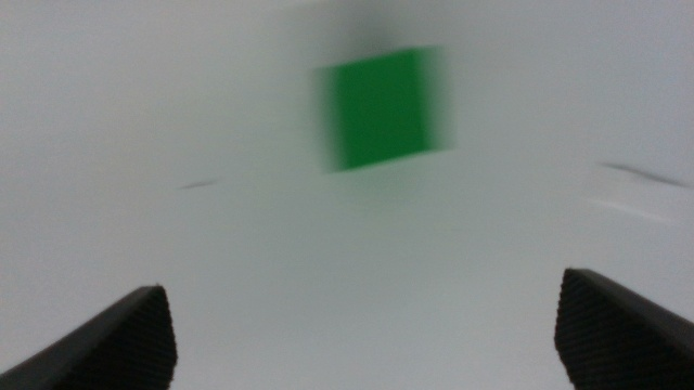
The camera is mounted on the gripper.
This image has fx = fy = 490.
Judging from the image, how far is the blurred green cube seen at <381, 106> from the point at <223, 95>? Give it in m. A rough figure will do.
Approximately 0.10 meters.
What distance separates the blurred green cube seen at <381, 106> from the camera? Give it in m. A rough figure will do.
Its depth is about 0.23 meters.
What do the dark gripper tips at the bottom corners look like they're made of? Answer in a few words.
Black plastic or rubber
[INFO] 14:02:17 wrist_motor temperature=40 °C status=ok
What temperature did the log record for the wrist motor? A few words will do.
40 °C
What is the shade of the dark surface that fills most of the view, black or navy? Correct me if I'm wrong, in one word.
White
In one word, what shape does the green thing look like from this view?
Square
